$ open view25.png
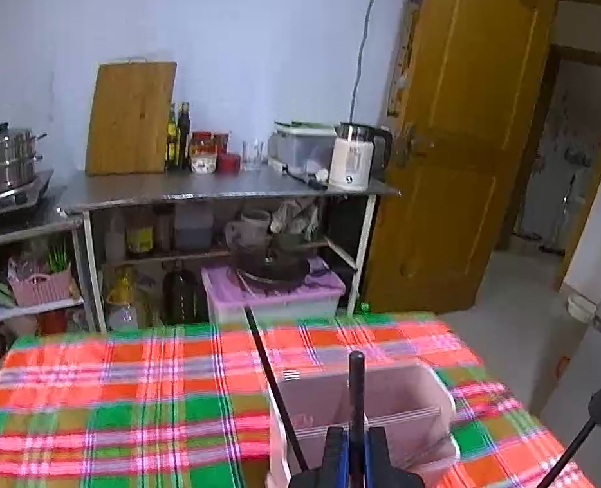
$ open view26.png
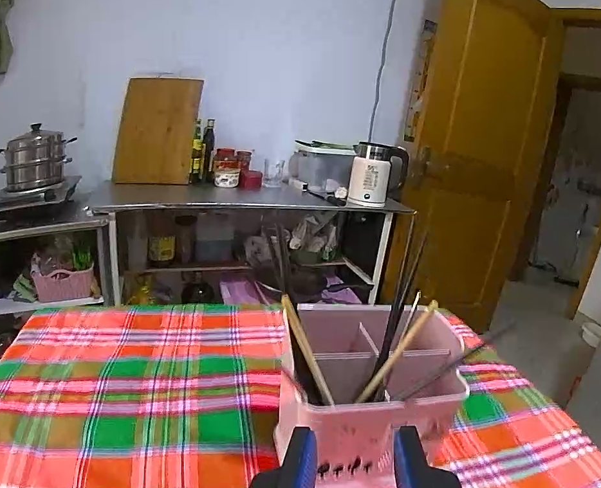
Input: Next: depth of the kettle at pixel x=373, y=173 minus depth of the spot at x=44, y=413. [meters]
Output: 1.1
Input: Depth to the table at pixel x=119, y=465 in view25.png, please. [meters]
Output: 0.3
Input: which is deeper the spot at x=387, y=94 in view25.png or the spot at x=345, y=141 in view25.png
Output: spot at x=387, y=94 in view25.png
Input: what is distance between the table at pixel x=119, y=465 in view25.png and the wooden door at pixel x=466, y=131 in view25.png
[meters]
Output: 1.8
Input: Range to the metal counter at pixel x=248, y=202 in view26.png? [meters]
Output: 1.3
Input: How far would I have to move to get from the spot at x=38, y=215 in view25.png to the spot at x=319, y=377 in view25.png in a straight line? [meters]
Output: 1.2
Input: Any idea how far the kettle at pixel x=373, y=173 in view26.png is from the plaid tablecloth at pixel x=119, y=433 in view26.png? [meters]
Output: 1.3
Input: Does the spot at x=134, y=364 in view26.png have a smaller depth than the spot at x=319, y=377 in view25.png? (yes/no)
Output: No.
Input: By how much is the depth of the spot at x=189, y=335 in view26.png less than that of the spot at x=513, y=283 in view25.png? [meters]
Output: 2.1
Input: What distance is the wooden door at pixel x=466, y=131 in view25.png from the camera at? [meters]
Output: 1.6
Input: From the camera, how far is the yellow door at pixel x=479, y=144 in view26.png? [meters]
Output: 1.7
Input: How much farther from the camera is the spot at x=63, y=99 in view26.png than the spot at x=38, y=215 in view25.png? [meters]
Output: 0.3
